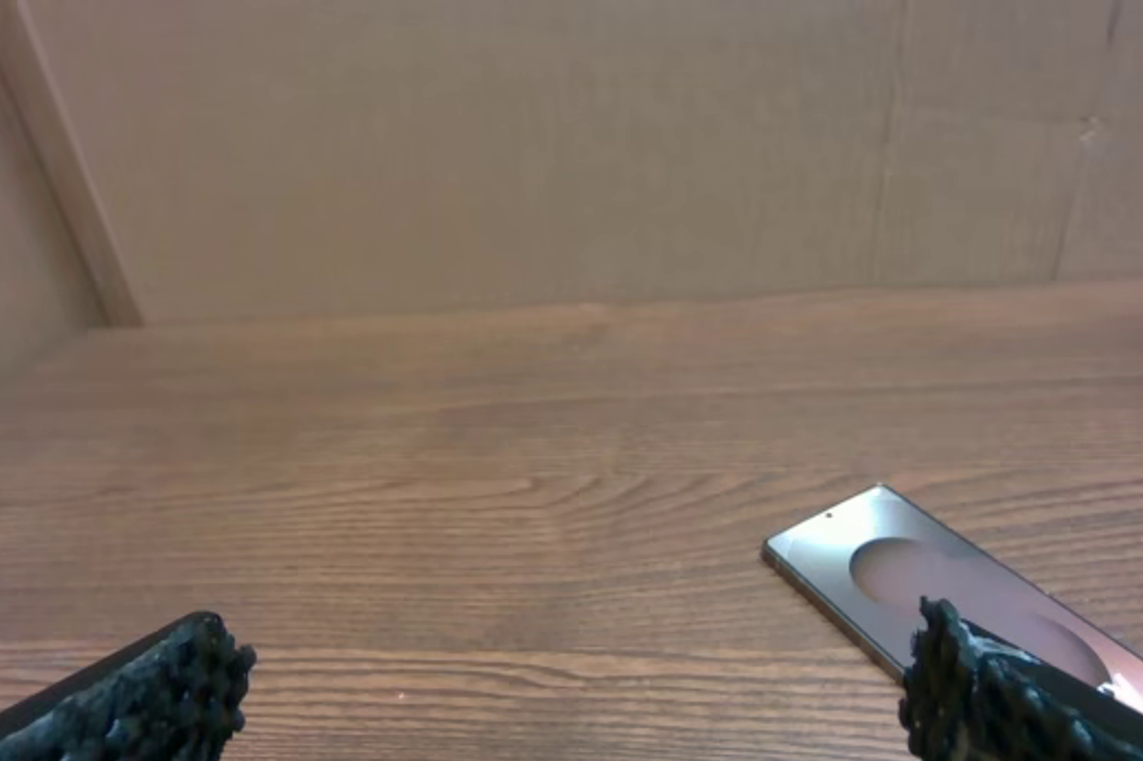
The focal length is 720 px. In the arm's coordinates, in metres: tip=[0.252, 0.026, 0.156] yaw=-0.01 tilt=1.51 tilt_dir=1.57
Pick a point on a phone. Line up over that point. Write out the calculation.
Phone: at (869, 558)
Spot straight below the gripper: below the image
Offset right in the image ≈ 0.119 m
Offset up in the image ≈ 0.174 m
Image right, in the arm's axes = (cos(yaw), sin(yaw)) = (cos(-0.01), sin(-0.01)) = (1.000, -0.010)
Image up, in the arm's axes = (-sin(yaw), cos(yaw)) = (0.010, 1.000)
Move = offset right * image right + offset up * image up = 0.119 * (1.000, -0.010) + 0.174 * (0.010, 1.000) = (0.121, 0.173) m
Target = tip + move = (0.252, 0.026) + (0.121, 0.173) = (0.373, 0.199) m
Length of the move = sqrt(0.121^2 + 0.173^2) = 0.211 m
Lined up to begin with (within 0.02 m)? 0.211 >= 0.02, so no
